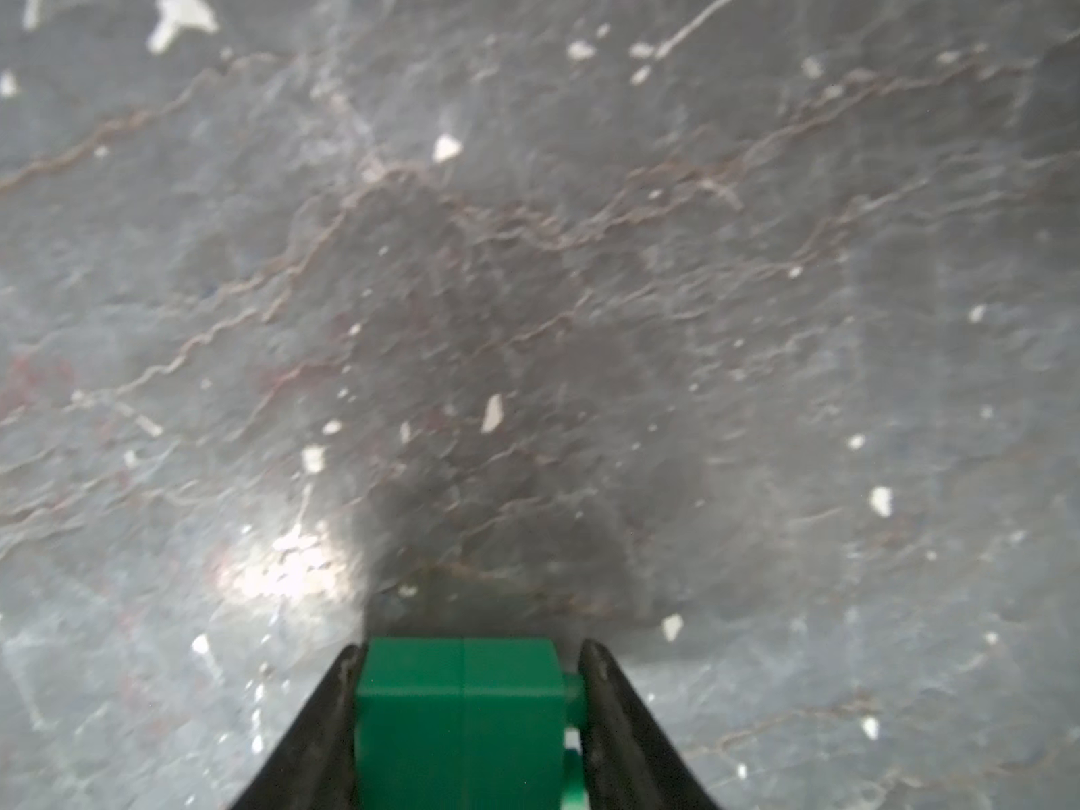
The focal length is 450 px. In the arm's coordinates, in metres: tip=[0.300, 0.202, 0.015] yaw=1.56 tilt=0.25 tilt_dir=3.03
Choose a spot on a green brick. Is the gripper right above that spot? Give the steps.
Green brick: pixel (462, 707)
Where the gripper would land: (483, 664)
Offset right in the picture ~ -0.004 m
Offset up in the picture ~ 0.005 m (as if seen from straight overhead; perspective puts the point's pixel below the landing spot)
Picture right, in the arm's axes = (cos(yaw), sin(yaw)) = (cos(1.56), sin(1.56)) = (0.011, 1.000)
Picture up, in the arm's axes = (-sin(yaw), cos(yaw)) = (-1.000, 0.011)
Move = offset right * picture right + offset up * picture up = -0.004 * (0.011, 1.000) + 0.005 * (-1.000, 0.011) = (-0.005, -0.004) m
New position = tip + move = (0.300, 0.202) + (-0.005, -0.004) = (0.295, 0.198) m
Distance to move = sqrt((-0.005)**2 + (-0.004)**2) = 0.006 m
Lined up (within 0.02 m)? 0.006 < 0.02, so yes
